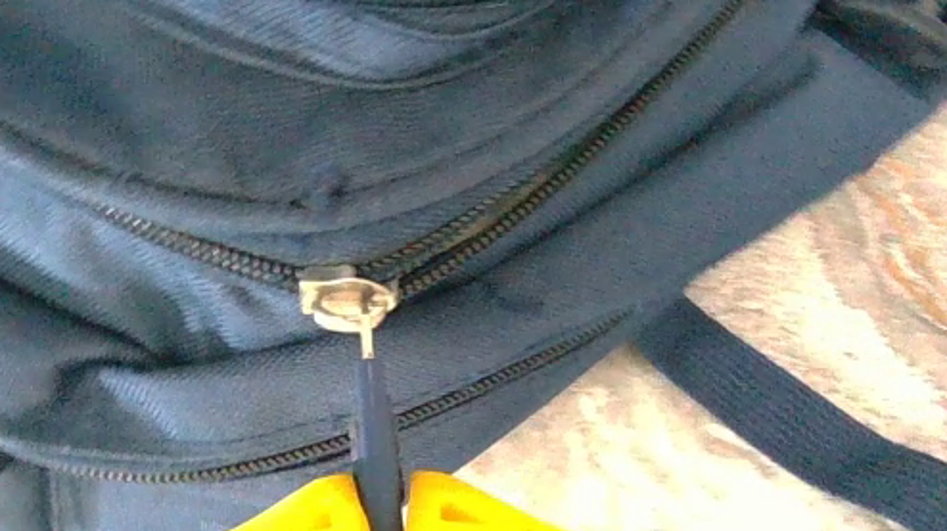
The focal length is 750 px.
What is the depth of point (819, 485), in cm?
20.3
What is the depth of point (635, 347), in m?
0.22
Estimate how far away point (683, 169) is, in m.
0.19
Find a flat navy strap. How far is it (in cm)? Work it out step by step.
Position in the image: (808, 420)
Edge pixels: (802, 477), (843, 412)
Size in pixels = √((843 - 802)² + (477 - 412)²) = 77 px
Physical size ≈ 2.1 cm
Depth = focal length × physical size / size in pixels = 750 × 2.1 / 77 = 20.5 cm
